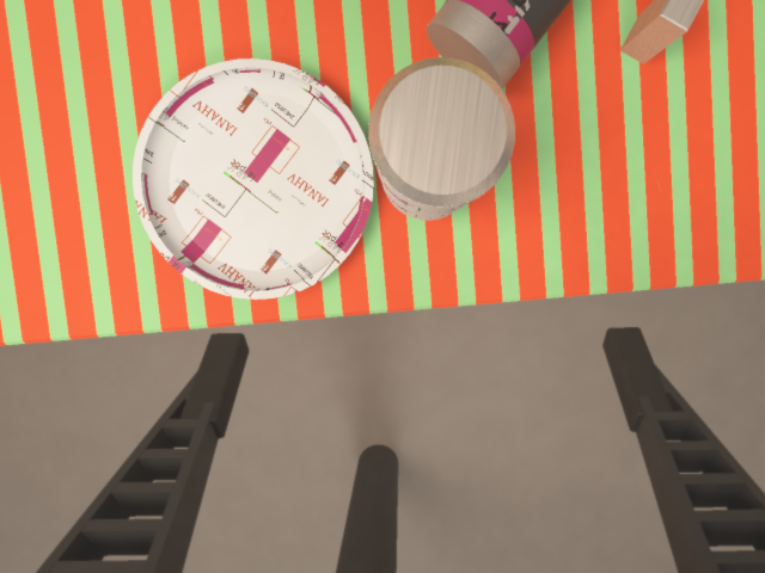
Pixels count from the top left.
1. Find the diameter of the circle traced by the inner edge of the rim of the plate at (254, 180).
Approx. 123 mm
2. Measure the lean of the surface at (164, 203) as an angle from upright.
Approx. 62 deg
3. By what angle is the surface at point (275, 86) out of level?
Approx. 30 deg
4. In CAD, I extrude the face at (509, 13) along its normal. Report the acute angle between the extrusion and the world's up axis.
Approx. 15 deg
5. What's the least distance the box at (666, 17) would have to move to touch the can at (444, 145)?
Approx. 107 mm
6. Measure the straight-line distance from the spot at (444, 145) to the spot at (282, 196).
Approx. 156 mm
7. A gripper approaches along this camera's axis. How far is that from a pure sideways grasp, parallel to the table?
Approx. 85 deg
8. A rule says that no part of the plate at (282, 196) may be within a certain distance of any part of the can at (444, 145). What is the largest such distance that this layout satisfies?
Approx. 4 mm
